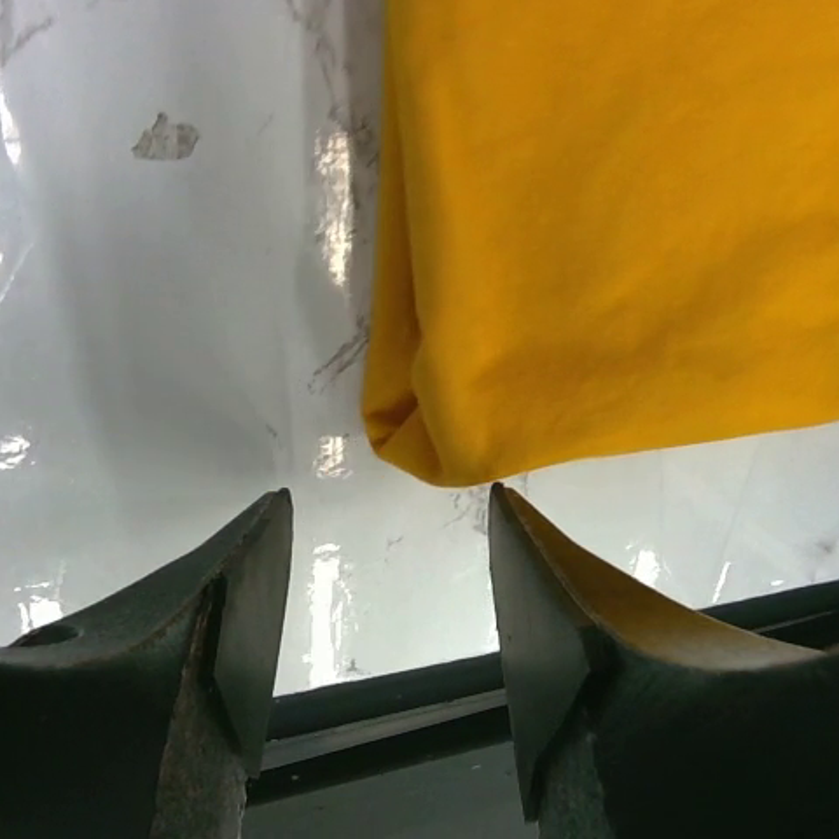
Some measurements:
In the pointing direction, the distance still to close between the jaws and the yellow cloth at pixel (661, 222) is forty-four millimetres.
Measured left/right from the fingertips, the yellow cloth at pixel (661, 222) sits fifty-nine millimetres to the right.
